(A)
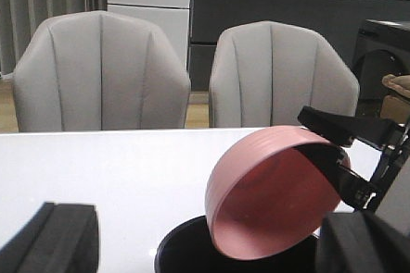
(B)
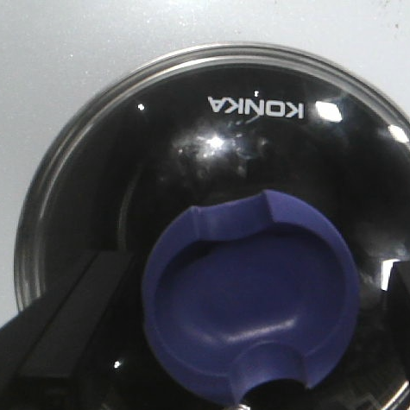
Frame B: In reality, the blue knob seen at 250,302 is six centimetres wide.
